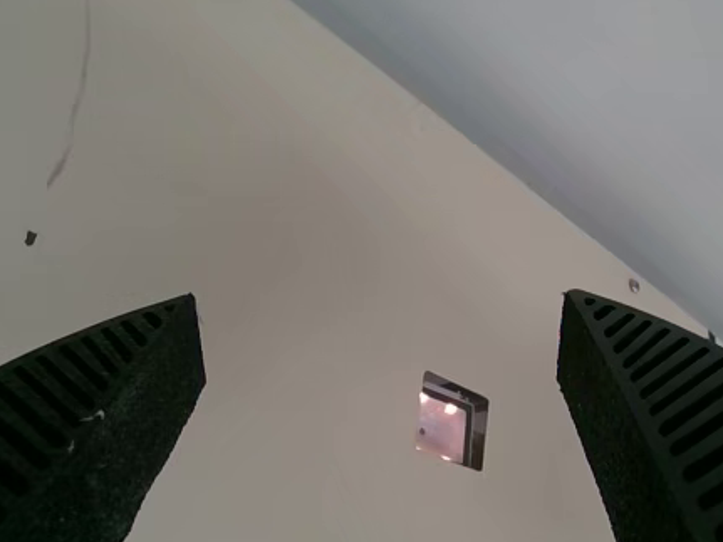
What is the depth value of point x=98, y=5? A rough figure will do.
35 centimetres
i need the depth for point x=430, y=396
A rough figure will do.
42 centimetres
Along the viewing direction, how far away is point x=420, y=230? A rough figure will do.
46 centimetres
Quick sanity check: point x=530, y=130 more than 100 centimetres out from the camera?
nope
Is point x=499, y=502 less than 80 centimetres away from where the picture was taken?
yep
